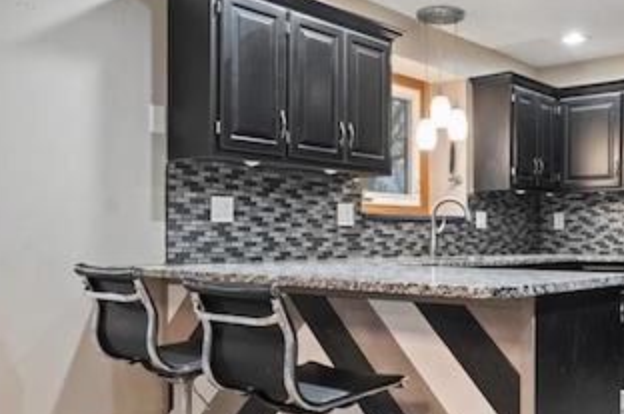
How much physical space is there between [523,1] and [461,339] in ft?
9.10

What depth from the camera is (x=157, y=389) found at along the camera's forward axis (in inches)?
134

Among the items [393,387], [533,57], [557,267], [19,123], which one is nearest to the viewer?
[393,387]

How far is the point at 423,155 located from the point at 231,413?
8.99 ft

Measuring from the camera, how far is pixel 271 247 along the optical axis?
381 cm

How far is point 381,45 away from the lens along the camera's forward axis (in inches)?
156

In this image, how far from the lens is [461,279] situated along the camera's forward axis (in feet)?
7.05

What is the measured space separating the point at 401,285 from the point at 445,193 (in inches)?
124

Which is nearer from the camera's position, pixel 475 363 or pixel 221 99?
pixel 475 363

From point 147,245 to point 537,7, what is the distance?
2755mm

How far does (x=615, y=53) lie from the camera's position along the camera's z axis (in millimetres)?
5309

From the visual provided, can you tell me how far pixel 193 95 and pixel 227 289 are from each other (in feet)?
5.04

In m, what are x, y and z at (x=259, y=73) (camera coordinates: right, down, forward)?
(-0.23, -0.62, 3.38)

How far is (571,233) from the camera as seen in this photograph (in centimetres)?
567

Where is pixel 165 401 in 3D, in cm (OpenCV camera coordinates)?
(-66, 89, 340)

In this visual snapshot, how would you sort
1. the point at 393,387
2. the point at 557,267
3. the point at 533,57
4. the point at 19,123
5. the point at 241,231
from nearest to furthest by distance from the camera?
the point at 393,387, the point at 19,123, the point at 241,231, the point at 557,267, the point at 533,57

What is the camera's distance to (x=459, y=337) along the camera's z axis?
2190 millimetres

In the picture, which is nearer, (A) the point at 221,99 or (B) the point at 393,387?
(B) the point at 393,387

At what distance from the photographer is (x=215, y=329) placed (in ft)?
6.75

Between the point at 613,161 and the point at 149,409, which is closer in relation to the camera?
the point at 149,409

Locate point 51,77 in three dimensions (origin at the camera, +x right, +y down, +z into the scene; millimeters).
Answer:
(-1040, -530, 3108)

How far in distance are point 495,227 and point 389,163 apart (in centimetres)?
176

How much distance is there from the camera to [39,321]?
3052 mm
